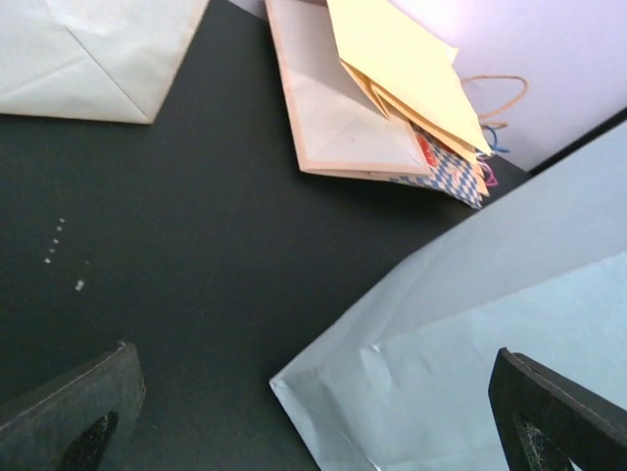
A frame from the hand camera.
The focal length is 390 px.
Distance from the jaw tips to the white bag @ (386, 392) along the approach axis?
6.0 cm

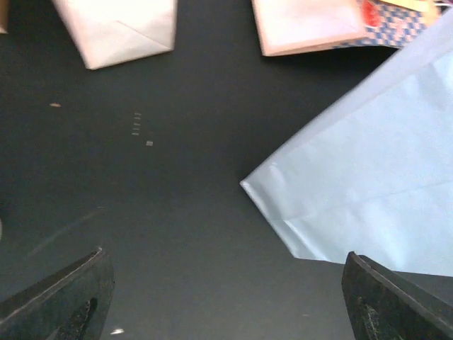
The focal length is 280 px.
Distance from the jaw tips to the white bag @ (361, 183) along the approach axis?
8.7 cm

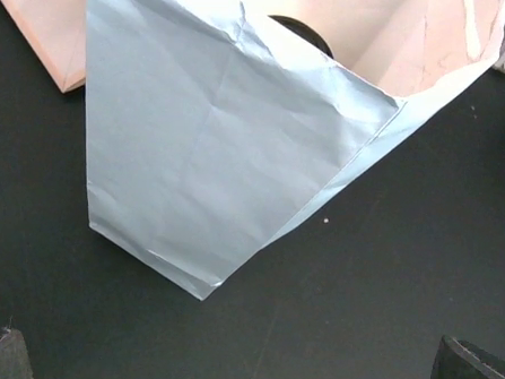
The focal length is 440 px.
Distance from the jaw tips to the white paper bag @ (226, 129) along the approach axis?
10.5 cm

